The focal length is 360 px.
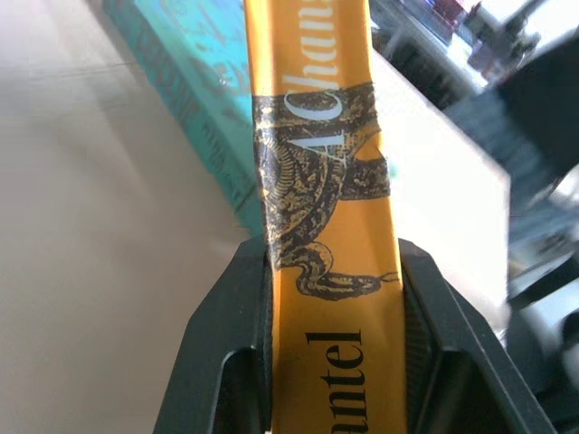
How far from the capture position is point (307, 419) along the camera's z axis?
6.9cm

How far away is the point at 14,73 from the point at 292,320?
0.261 m

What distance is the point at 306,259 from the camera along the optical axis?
2.75 inches

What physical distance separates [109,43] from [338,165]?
0.297 m

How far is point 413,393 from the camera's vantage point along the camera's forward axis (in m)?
0.062

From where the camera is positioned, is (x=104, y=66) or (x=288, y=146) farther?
(x=104, y=66)

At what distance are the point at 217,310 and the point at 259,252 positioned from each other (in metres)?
0.020

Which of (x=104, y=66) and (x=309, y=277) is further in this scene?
(x=104, y=66)

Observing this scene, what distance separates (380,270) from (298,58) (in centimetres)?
5.0

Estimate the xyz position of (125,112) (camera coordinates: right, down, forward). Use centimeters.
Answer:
(-11.8, -7.6, 25.1)

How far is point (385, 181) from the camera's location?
70mm

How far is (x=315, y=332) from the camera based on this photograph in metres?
0.069

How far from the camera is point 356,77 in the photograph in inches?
2.98

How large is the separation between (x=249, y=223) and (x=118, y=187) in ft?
0.270

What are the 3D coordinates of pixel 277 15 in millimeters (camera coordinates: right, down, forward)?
(-3, -46, 80)

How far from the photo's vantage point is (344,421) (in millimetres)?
68

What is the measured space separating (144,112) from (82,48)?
0.073 meters

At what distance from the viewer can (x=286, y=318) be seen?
0.231 ft

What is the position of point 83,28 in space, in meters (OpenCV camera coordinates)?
(-0.167, -0.154, 0.282)

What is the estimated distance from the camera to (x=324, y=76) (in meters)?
0.078
